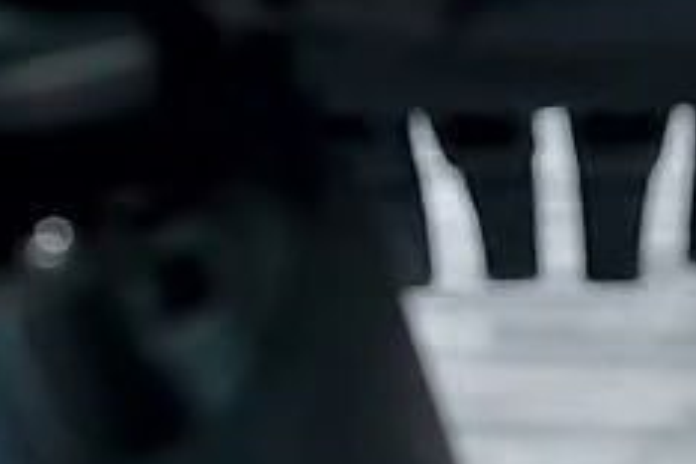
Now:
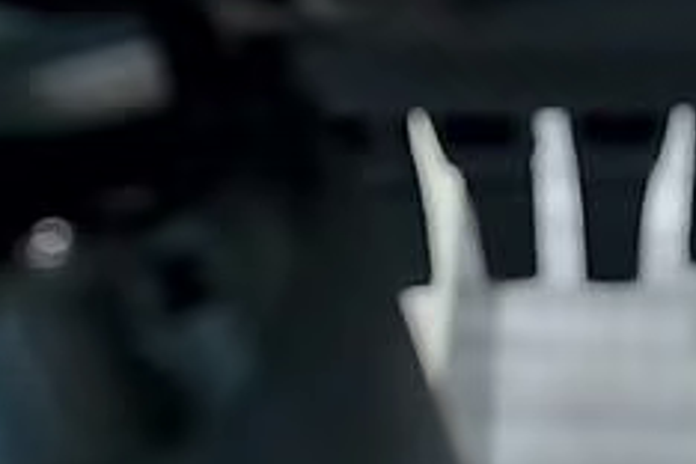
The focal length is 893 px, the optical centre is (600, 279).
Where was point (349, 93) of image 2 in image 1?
on the gripper
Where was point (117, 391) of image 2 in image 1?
on the gripper
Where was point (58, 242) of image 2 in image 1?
on the gripper
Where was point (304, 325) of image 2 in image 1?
on the gripper
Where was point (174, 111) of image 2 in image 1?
on the gripper
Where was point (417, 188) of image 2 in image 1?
on the gripper
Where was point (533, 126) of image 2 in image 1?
on the gripper
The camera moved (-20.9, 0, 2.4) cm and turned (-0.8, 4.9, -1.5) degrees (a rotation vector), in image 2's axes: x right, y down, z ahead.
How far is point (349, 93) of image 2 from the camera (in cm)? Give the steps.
In image 1: it moves with the camera, so can't triangulate
Estimated depth ≈ 6.8 cm
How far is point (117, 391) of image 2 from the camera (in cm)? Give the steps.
In image 1: it moves with the camera, so can't triangulate
Estimated depth ≈ 6.0 cm
